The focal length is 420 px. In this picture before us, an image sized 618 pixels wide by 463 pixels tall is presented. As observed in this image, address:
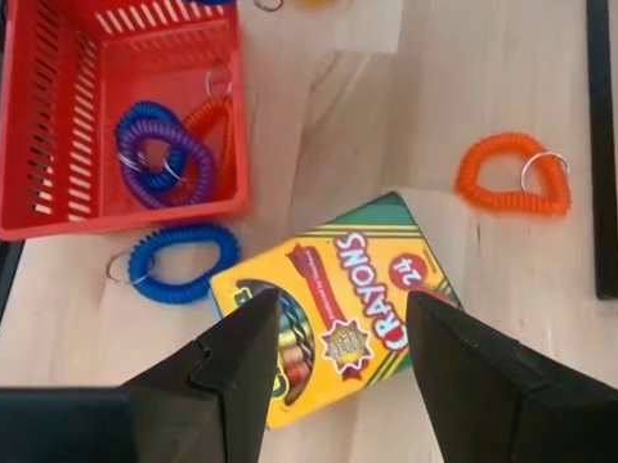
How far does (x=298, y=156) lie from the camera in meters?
0.229

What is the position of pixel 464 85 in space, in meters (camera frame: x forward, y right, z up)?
(0.226, 0.085, 0.080)

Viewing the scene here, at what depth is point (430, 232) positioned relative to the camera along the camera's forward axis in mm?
210

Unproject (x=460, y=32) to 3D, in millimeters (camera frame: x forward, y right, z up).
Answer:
(234, 85, 112)

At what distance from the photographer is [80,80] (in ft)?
0.788

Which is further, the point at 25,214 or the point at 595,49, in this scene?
the point at 595,49

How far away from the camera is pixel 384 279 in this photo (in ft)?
0.594

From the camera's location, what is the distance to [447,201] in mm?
213

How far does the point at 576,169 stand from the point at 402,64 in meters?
0.106

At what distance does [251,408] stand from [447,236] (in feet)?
0.520

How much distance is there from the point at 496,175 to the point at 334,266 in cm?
9.9

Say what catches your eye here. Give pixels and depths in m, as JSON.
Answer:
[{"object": "yellow-and-green crayon box", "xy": [335, 302], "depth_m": 0.182}]

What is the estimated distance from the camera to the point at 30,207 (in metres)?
0.193

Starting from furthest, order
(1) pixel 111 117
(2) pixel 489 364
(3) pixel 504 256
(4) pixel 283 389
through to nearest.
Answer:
(1) pixel 111 117
(3) pixel 504 256
(4) pixel 283 389
(2) pixel 489 364

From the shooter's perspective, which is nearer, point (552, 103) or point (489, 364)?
point (489, 364)

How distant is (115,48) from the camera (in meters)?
0.258

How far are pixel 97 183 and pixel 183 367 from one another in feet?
0.669

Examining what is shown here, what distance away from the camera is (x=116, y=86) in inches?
9.92
